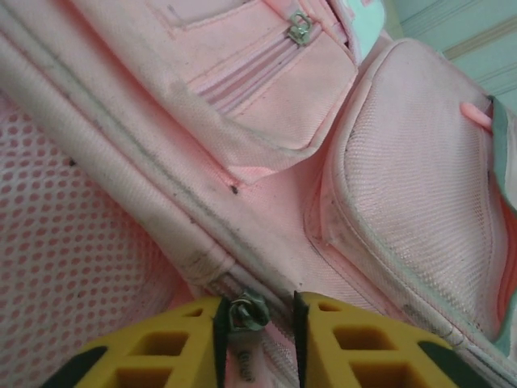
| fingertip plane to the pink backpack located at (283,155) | 2.6 centimeters |
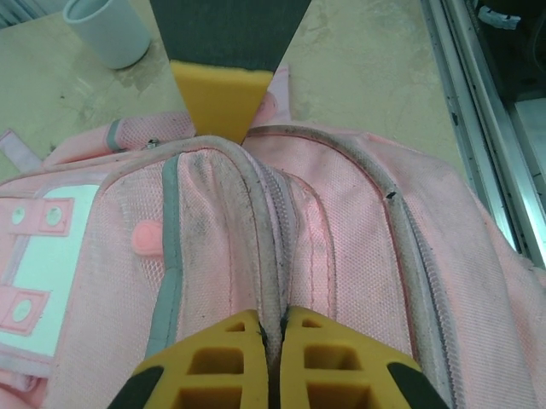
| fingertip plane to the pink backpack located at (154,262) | 3.1 centimeters |
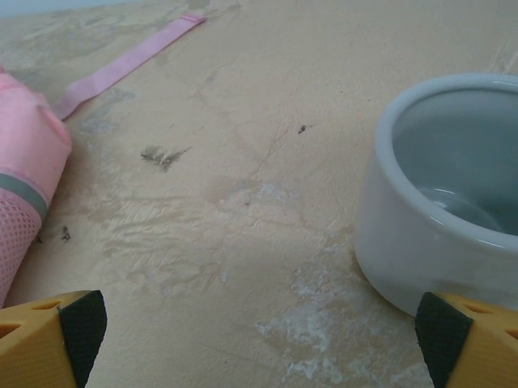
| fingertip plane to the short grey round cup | 0.7 centimeters |
